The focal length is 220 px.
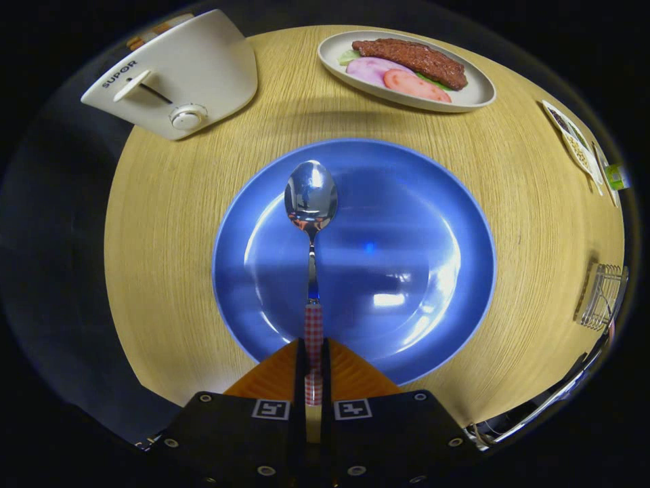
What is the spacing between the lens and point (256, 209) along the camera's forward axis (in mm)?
162

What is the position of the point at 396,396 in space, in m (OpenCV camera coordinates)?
(0.029, 0.067, 0.063)

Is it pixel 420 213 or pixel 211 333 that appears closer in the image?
pixel 420 213

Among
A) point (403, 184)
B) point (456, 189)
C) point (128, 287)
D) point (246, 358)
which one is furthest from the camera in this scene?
point (128, 287)

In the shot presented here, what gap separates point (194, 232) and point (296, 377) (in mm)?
175

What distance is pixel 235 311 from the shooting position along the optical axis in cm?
15.4

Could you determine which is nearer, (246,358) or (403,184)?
(403,184)

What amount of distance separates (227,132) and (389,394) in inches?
10.56

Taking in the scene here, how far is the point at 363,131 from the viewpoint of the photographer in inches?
6.77

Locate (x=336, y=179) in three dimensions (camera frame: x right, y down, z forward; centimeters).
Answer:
(0.9, -5.6, 16.2)

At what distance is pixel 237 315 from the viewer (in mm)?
154

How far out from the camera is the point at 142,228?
0.201 meters

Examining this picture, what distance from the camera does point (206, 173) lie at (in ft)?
0.616

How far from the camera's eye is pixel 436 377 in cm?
15.9

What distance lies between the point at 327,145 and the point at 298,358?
158 mm

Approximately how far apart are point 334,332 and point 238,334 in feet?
0.250

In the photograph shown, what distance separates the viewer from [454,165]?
6.41 inches
